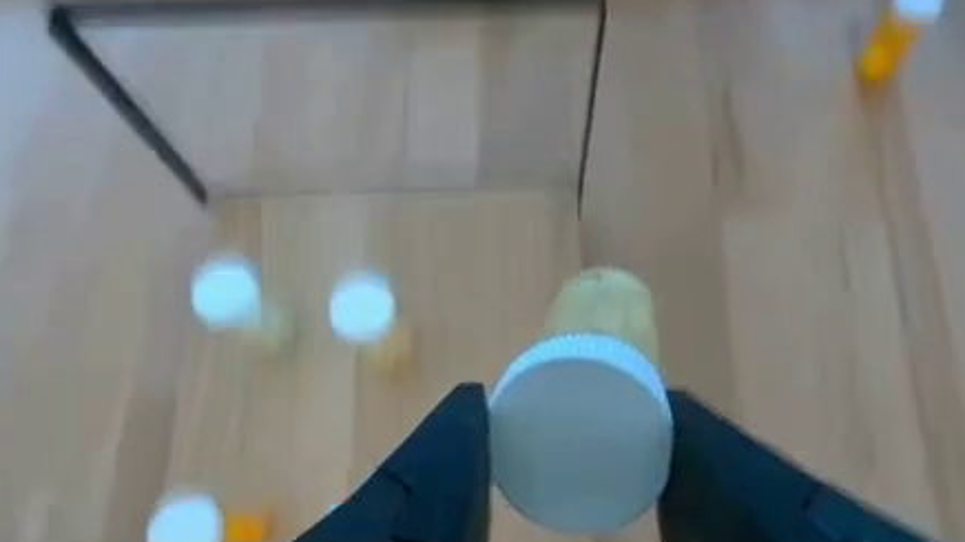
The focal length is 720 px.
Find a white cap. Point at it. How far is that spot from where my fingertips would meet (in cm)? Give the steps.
Where the fingertips would meet: pixel (581, 432), depth ≈ 11.0 cm
White cap: pixel (580, 410), depth ≈ 9.7 cm
Forward = object depth - fingertip depth = 9.7 - 11.0 = -1.3 cm
Right of the fingertips ≈ -0.1 cm
Down from the fingertips ≈ -0.5 cm
Distance = √(forward² + right² + down²) = √((-1.3)² + (-0.1)² + (-0.5)²) = 1.4 cm
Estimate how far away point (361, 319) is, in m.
0.294
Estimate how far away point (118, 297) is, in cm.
41.4
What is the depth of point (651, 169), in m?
0.433
